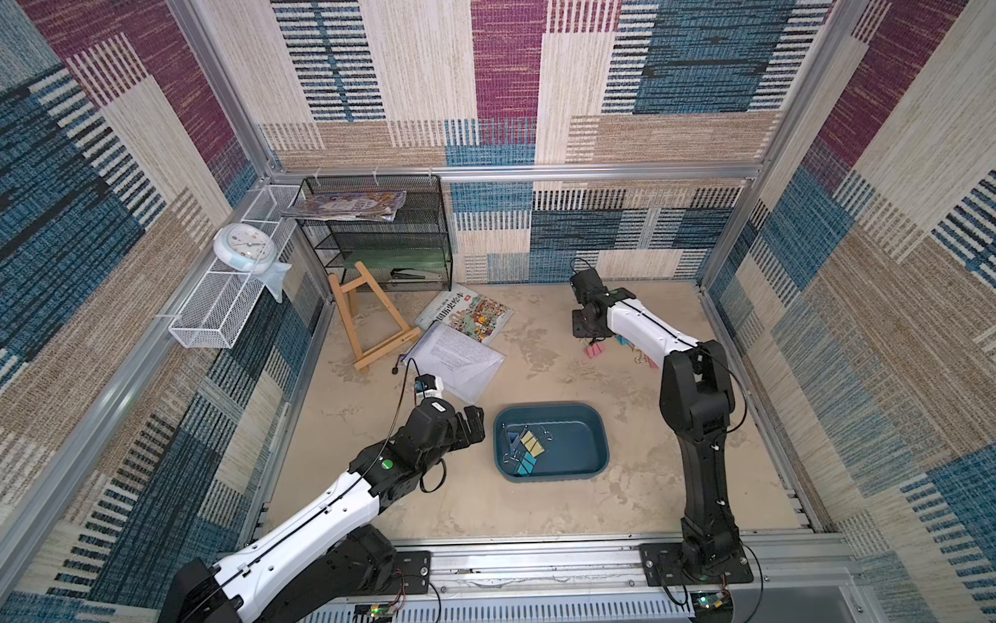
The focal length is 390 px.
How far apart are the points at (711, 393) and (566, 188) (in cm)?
64.1
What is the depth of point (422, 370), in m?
1.04
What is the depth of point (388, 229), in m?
1.10
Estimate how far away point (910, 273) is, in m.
0.64
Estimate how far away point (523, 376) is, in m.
1.03
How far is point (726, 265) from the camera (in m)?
1.16
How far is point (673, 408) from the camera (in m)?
0.59
